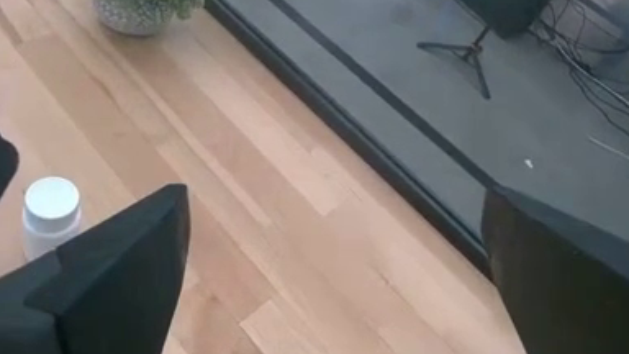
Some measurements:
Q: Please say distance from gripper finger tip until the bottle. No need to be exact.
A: 32cm
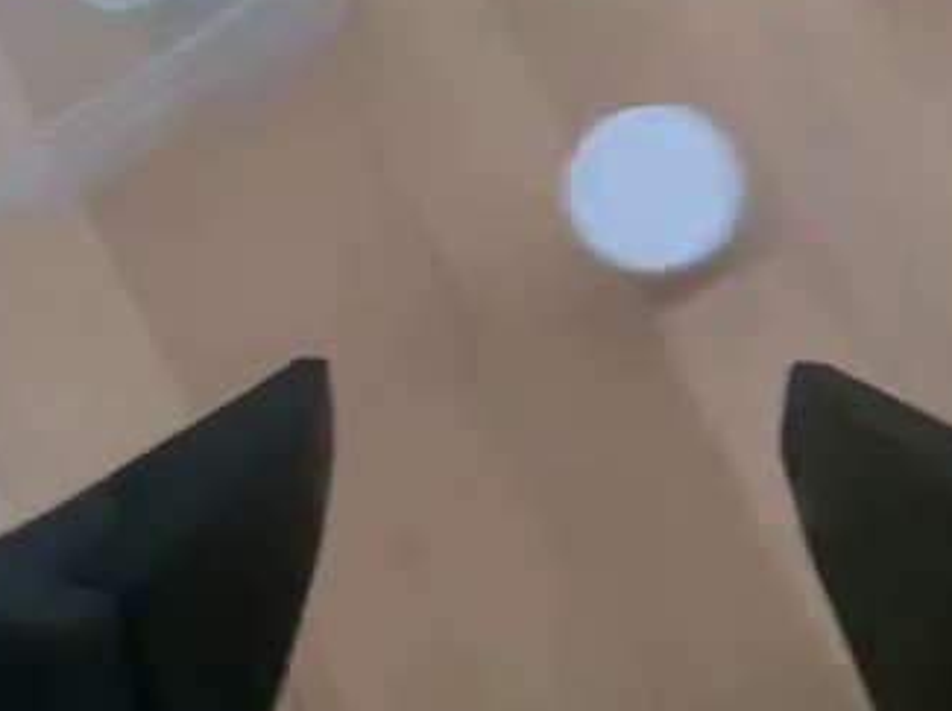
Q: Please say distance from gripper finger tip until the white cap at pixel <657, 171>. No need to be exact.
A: 12cm
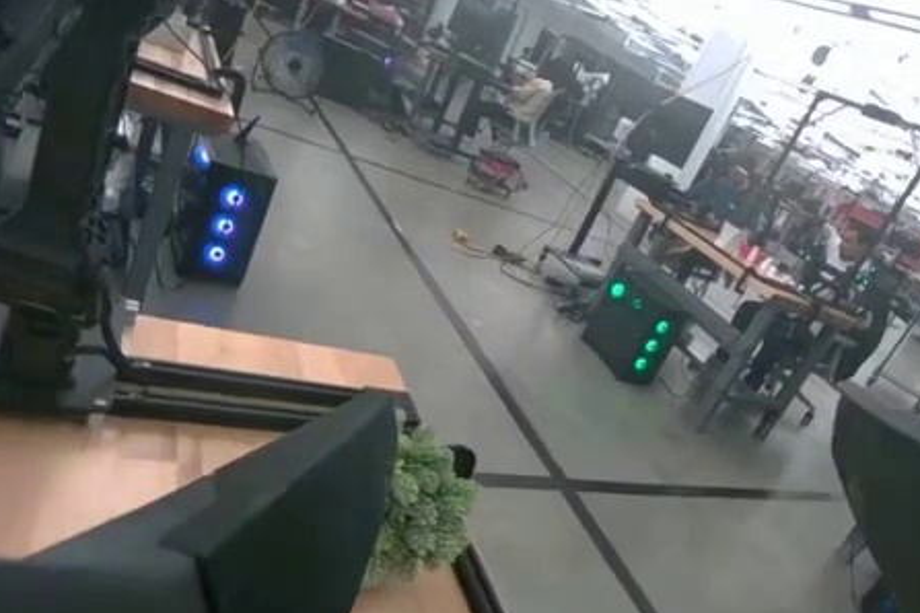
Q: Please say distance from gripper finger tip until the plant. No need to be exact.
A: 44cm
